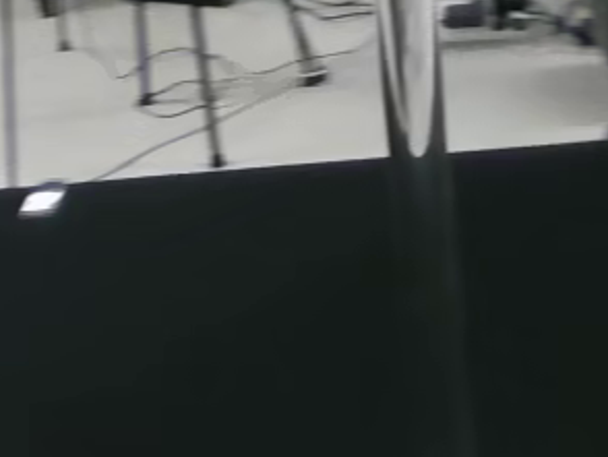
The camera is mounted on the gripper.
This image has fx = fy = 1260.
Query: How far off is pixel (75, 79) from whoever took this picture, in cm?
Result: Roughly 271.7 centimetres from the viewpoint.
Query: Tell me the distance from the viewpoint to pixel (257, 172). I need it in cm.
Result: Roughly 83.3 centimetres from the viewpoint.
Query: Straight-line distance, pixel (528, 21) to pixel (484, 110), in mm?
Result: 355 millimetres or so.
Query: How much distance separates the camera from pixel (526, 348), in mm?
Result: Somewhere near 650 millimetres.
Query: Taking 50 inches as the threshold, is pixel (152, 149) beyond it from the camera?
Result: yep
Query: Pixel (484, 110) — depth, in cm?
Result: 243.6 centimetres or so.
